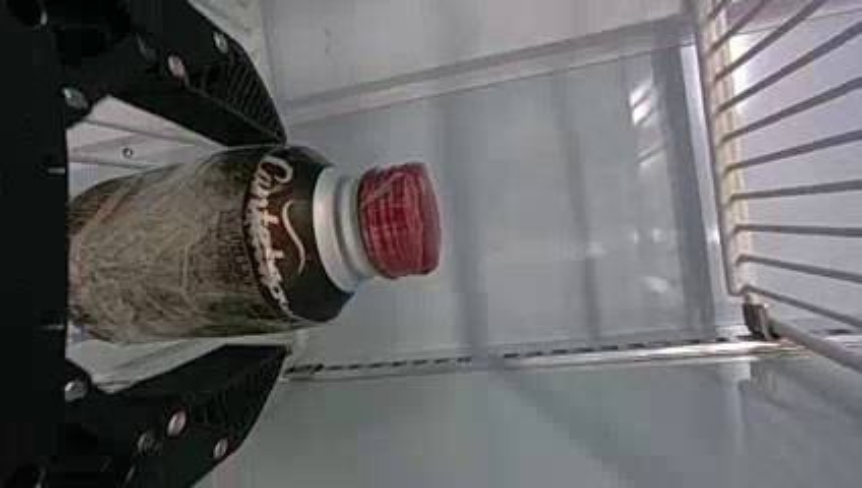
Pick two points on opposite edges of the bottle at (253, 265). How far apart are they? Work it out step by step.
Real size ≈ 6.5 cm
Edge pixels: (244, 150), (259, 332)
Size in the image = √((259 - 244)² + (332 - 150)²) = 183 px
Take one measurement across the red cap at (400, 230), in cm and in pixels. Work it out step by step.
Real size ≈ 3.6 cm
Edge pixels: (392, 168), (406, 272)
Size in the image = √((406 - 392)² + (272 - 168)²) = 105 px
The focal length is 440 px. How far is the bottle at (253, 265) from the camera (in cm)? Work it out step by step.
Depth = focal length · real size / size in the image = 440 · 6.5 / 183 = 15.6 cm
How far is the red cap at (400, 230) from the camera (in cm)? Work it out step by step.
Depth = focal length · real size / size in the image = 440 · 3.6 / 105 = 15.1 cm
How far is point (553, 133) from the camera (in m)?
0.288
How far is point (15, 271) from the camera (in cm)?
7.6
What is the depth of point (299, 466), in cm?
17.2
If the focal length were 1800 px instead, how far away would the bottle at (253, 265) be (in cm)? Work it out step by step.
Depth = focal length · real size / size in the image = 1800 · 6.5 / 183 = 63.9 cm
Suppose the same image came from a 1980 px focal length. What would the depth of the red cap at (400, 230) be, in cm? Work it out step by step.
Depth = focal length · real size / size in the image = 1980 · 3.6 / 105 = 67.9 cm
